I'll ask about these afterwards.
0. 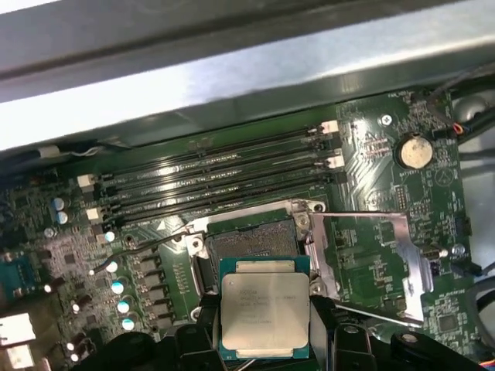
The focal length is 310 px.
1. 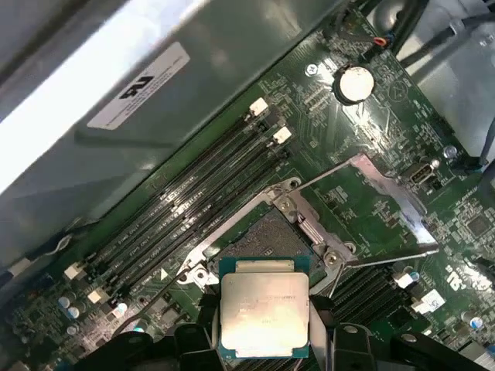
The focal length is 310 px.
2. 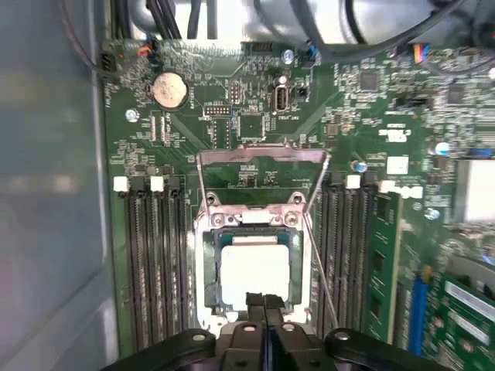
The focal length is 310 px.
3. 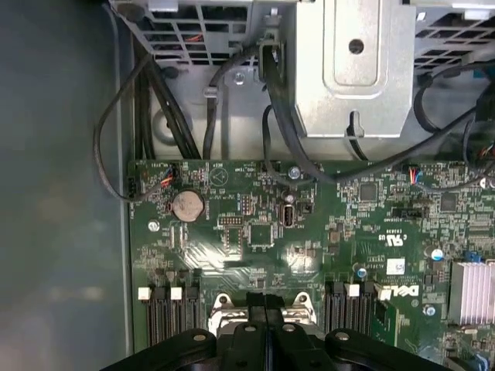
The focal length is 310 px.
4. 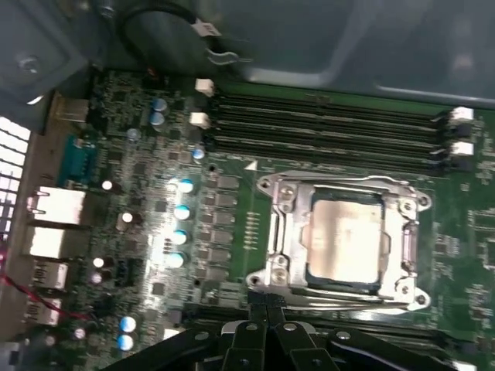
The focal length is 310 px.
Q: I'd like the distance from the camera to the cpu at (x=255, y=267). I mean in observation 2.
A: Estimated at 20 cm.
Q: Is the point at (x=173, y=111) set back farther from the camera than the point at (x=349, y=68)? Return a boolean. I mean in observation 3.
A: True
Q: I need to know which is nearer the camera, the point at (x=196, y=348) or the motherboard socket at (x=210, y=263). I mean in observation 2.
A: The point at (x=196, y=348).
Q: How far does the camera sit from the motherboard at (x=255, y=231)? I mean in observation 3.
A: Close to 21 cm.
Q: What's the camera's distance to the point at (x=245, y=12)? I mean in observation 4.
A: 14 cm or so.
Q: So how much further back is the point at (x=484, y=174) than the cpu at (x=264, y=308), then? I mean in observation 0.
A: The point at (x=484, y=174) is 7 cm farther back.
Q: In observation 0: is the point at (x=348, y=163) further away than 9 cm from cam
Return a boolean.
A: True
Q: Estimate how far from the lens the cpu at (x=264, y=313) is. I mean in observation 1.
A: It's 14 cm away.
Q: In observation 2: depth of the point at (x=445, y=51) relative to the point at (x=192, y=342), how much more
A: Roughly 9 cm.
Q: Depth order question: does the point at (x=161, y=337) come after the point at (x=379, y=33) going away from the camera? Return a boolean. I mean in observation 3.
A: True
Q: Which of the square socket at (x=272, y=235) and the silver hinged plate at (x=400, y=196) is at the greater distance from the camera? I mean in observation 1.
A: The square socket is more distant.
